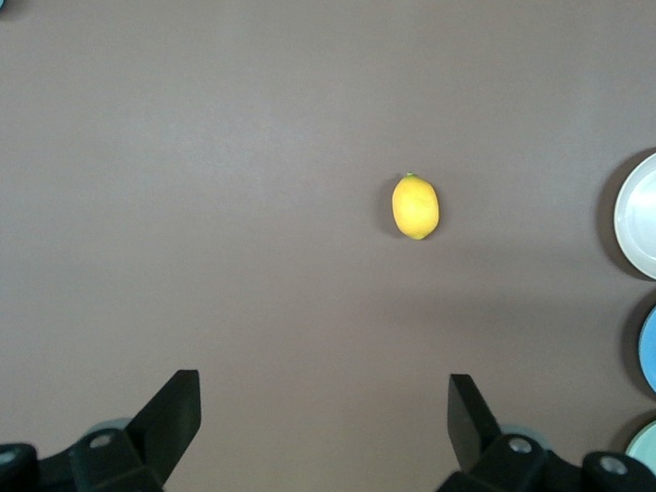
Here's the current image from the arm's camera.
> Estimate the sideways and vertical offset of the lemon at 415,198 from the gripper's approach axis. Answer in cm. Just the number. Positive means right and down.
[+9.4, -7.6]
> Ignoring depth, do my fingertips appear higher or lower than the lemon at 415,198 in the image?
lower
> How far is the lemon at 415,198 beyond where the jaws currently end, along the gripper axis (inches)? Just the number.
16.1
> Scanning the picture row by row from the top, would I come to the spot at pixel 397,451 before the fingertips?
no
